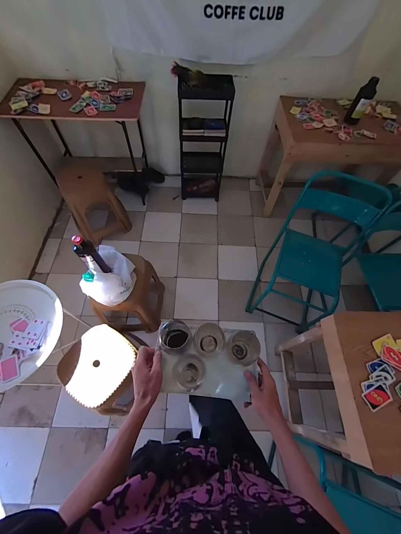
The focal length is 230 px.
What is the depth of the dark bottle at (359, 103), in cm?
130.6
